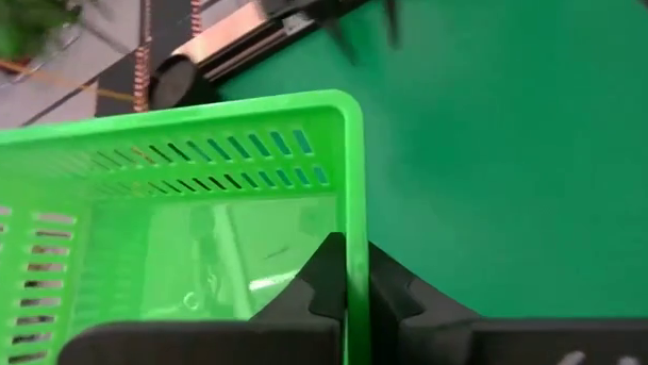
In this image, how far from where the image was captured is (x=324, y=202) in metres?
0.18

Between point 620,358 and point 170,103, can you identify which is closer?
point 620,358

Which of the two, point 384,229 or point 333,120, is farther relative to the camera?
point 384,229

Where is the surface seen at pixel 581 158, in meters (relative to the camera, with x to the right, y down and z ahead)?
(0.291, -0.028, 0.389)

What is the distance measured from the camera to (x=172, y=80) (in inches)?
24.70

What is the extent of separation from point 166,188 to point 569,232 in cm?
40.2

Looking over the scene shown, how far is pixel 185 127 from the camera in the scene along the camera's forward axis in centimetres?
11.6

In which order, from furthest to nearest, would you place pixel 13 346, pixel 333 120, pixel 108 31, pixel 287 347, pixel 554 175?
1. pixel 108 31
2. pixel 554 175
3. pixel 13 346
4. pixel 333 120
5. pixel 287 347

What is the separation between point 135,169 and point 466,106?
43.0 centimetres

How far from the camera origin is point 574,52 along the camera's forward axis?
428 millimetres

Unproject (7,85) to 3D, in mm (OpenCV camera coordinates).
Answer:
(-3120, -955, 3351)

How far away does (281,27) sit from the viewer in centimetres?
66.5

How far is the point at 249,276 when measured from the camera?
0.561 ft

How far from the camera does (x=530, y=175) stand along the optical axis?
40.7 cm

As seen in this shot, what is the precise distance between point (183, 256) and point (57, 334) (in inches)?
2.99

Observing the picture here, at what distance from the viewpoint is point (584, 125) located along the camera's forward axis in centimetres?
39.8

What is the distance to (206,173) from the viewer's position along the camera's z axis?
6.17 inches

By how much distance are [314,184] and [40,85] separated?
3.89m

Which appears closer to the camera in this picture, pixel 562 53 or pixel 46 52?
pixel 562 53

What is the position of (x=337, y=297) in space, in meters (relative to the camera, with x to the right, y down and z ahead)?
(0.003, 0.021, 0.064)

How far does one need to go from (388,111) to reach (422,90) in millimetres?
56

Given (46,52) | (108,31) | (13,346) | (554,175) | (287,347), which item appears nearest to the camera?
(287,347)
